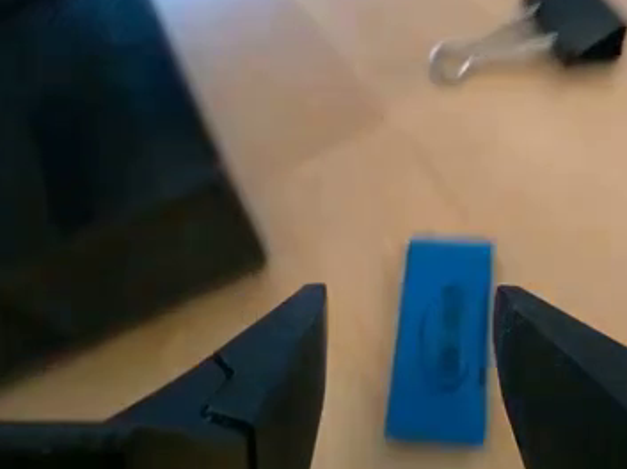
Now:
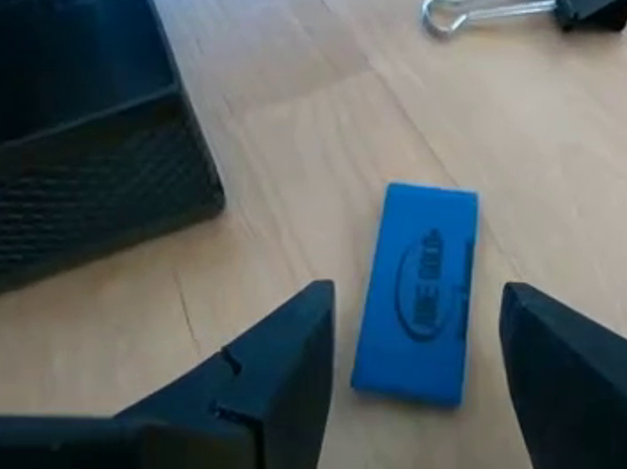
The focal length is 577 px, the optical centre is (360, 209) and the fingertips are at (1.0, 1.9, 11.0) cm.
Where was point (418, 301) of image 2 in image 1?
[441, 352]
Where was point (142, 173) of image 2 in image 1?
[192, 242]
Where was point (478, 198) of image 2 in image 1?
[493, 246]
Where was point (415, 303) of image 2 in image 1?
[439, 354]
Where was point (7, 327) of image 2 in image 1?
[88, 384]
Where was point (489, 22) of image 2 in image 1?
[493, 63]
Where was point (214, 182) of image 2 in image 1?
[253, 243]
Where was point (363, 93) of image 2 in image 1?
[381, 146]
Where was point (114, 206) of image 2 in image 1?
[170, 272]
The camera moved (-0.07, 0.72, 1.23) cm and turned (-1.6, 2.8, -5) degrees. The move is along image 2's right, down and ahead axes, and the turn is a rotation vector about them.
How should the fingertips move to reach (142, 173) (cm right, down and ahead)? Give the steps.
Same point in image 1: (192, 242)
Lens distortion: small
With the camera's turn undone = (192, 242) rotated by (1.6, -2.8, 5) degrees = (160, 210)
Parallax in y = 210 − 173 = 37 px
Pixels from centre = 210 − 209 = 1 px
Depth = (focal length × move down − pixels from centre × move ahead) / parallax = (577 × 0.72 − 1 × 1.23) / 37 = (415.44 − 1.23) / 37 = 414.21 / 37 = 11.2 cm
Right of the camera = (x − centre x) × depth / focal length = (142 − 360) × 11.2 / 577 = -4.2 cm
Down from the camera = (y − centre y) × depth / focal length = (173 − 209) × 11.2 / 577 = -0.7 cm
Offset = (right, down, depth) − fingertips = (-4.2, -0.7, 11.2) − (1.0, 1.9, 11.0) = (-5.2, -2.6, 0.2) cm
Would closing now pinch that exact spot? no
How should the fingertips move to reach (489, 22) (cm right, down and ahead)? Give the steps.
Same point in image 1: (493, 63)
Lens distortion: small
With the camera's turn undone = (493, 63) rotated by (1.6, -2.8, 5) degrees = (477, 58)
Parallax in y = 58 − 22 = 36 px
Pixels from centre = 58 − 209 = -151 px
Depth = (focal length × move down − pixels from centre × move ahead) / parallax = (577 × 0.72 − (-151) × 1.23) / 36 = (415.44 − (-185.73)) / 36 = 601.17 / 36 = 16.7 cm
Right of the camera = (x − centre x) × depth / focal length = (489 − 360) × 16.7 / 577 = 3.7 cm
Down from the camera = (y − centre y) × depth / focal length = (22 − 209) × 16.7 / 577 = -5.4 cm
Offset = (right, down, depth) − fingertips = (3.7, -5.4, 16.7) − (1.0, 1.9, 11.0) = (2.7, -7.3, 5.7) cm
Would closing now pinch that exact spot? no
